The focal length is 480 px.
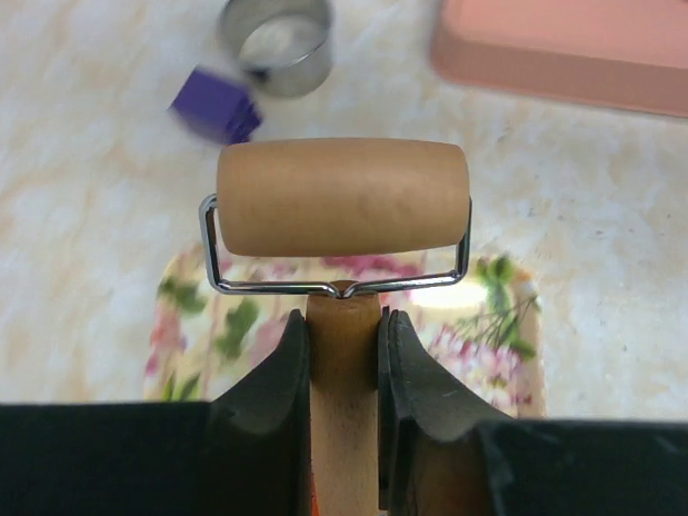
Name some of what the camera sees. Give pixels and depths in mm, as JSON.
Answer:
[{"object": "small rolling pin", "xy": [342, 198], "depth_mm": 106}]

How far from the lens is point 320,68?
0.311 meters

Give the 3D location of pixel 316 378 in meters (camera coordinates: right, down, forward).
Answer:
(-0.008, 0.033, 0.133)

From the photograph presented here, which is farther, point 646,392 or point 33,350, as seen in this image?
point 33,350

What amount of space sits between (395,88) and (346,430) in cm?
24.4

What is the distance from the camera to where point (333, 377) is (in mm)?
131

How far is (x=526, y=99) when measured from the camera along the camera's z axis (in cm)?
30.6

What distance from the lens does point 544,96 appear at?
0.998 ft

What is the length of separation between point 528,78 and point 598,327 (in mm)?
156

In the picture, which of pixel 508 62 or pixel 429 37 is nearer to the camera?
pixel 508 62

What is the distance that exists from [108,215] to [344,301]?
236 millimetres

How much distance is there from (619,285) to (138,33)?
35.8cm

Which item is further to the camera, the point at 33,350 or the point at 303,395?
the point at 33,350

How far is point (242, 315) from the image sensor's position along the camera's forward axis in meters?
0.282

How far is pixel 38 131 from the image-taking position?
327 millimetres

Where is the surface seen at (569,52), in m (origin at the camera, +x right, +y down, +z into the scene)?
(0.129, -0.117, 0.270)

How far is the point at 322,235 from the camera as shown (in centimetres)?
10.8

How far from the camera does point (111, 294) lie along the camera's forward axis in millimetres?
295
